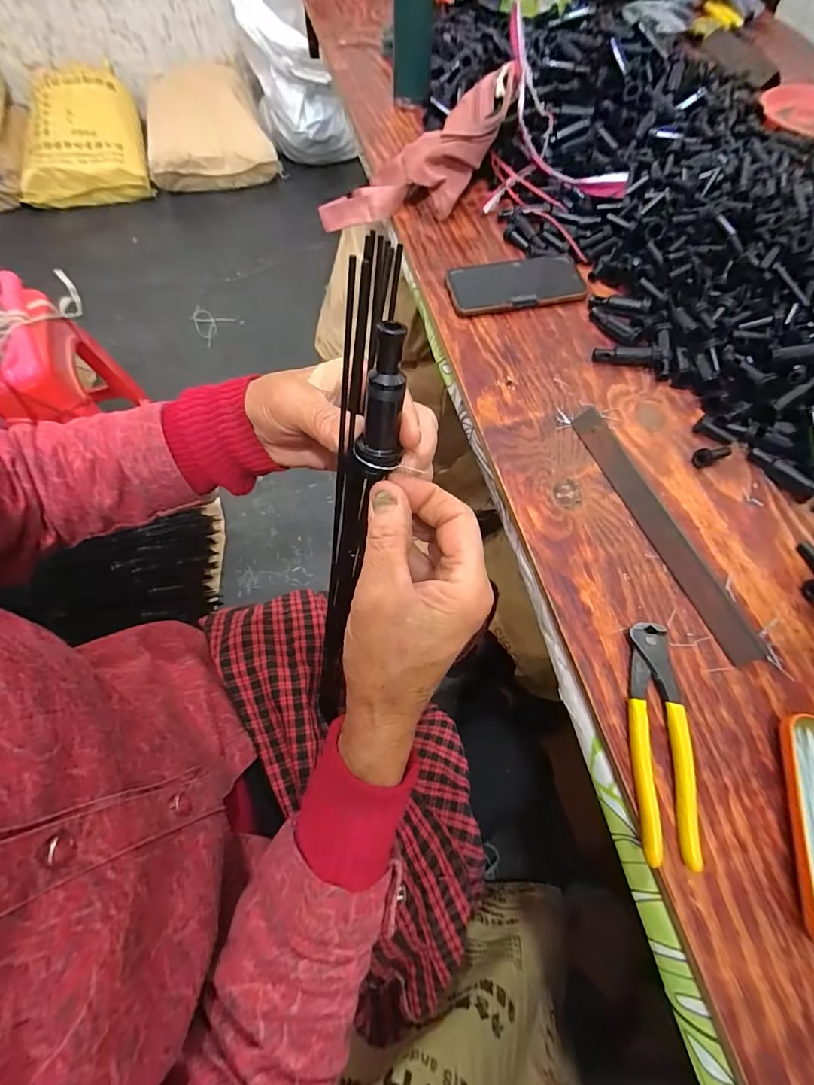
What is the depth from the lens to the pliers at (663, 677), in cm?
32.9
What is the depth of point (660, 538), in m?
0.404
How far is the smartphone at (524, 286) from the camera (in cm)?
53.8
